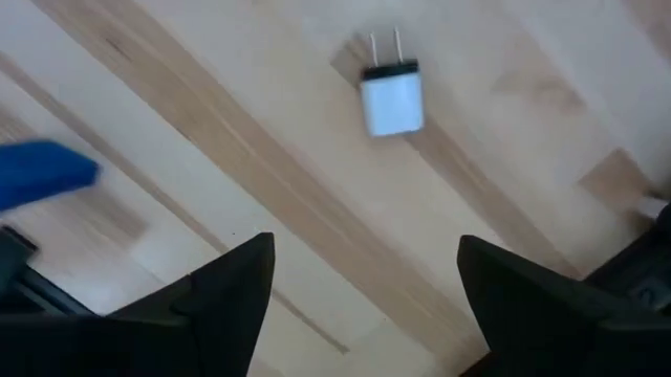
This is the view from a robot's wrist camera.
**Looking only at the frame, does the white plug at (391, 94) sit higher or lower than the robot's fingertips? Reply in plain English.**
The white plug at (391, 94) is higher in the frame.

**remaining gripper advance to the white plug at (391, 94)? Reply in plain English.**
Measured along the approach axis, the fingertips are short of the white plug at (391, 94) by 7.9 centimeters.

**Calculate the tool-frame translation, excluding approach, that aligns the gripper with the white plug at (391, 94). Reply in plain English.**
Aligning the claw with the white plug at (391, 94) in the gripper's frame takes 1.7 centimeters to the right and 4.1 centimeters up.

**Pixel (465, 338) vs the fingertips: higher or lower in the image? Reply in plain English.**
In the image, pixel (465, 338) appears lower than the fingertips.

